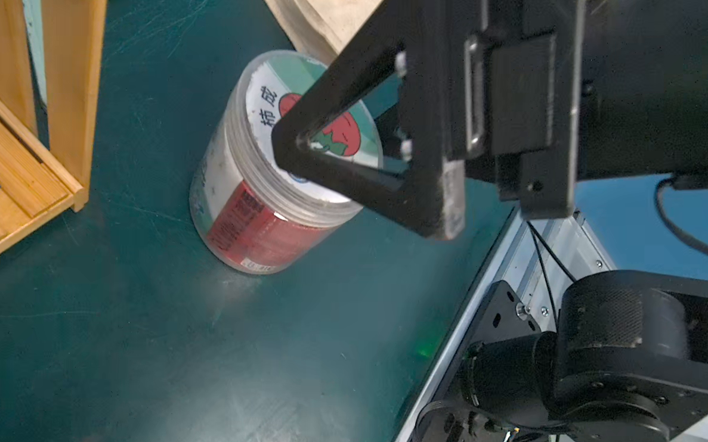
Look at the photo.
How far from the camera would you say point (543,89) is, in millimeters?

Estimated at 122 mm.

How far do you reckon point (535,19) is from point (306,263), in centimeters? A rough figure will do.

That's roughly 19 cm.

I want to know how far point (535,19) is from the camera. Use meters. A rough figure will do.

Its depth is about 0.12 m.

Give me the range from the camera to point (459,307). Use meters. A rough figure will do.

It's 0.35 m away.

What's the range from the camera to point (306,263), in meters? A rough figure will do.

It's about 0.27 m away.

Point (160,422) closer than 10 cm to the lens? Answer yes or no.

No

